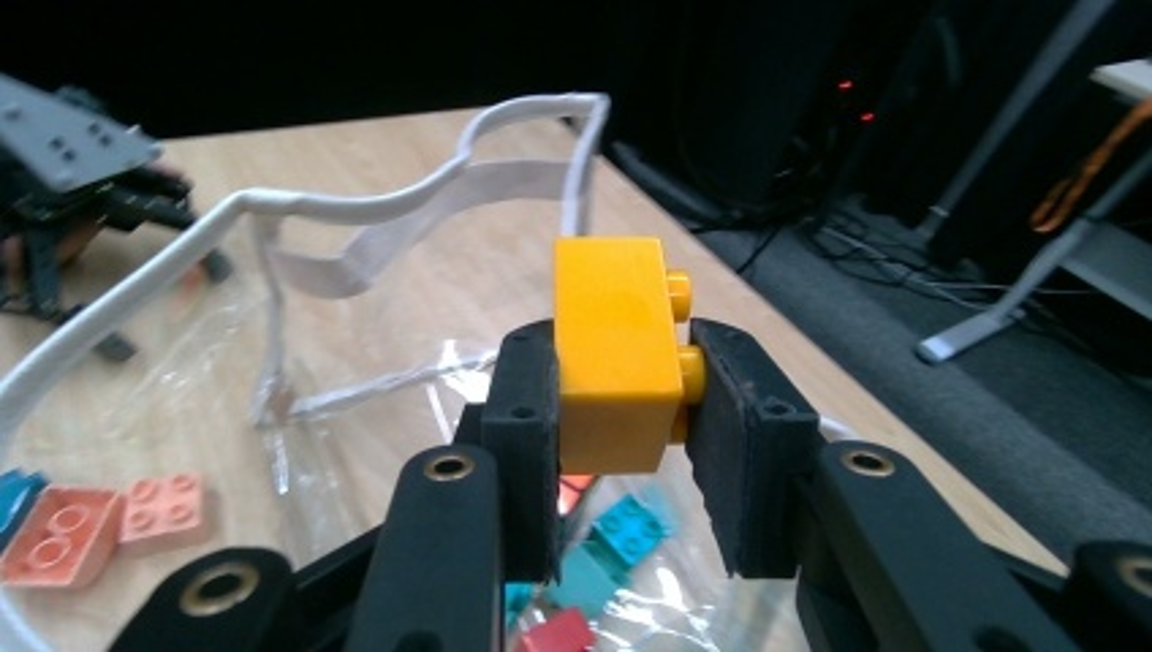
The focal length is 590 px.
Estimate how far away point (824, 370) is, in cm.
48.9
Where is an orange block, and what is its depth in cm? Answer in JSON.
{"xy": [61, 547], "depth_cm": 26.7}
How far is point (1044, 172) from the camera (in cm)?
172.3
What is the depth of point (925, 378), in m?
1.576
